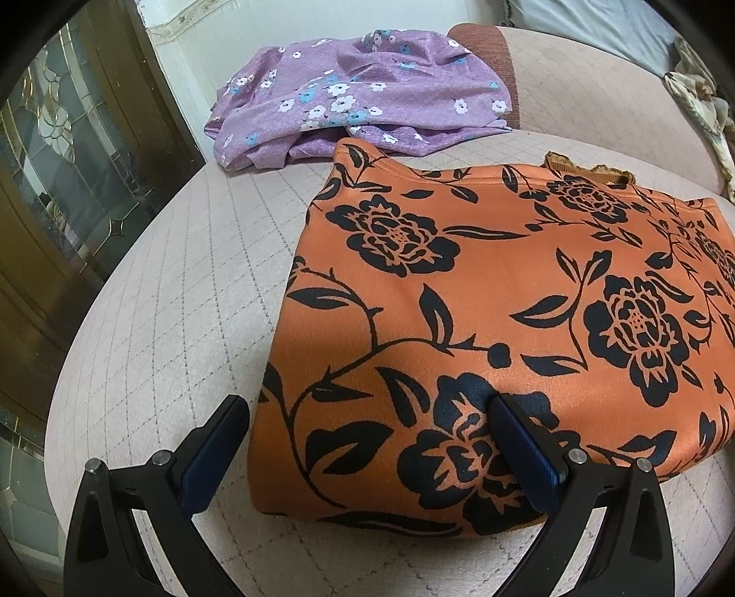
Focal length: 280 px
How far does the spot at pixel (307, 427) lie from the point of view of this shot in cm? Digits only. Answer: 9.3
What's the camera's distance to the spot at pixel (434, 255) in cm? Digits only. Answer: 15.0
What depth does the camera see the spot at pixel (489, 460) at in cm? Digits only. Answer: 8.3
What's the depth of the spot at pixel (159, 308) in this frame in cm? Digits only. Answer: 21.3
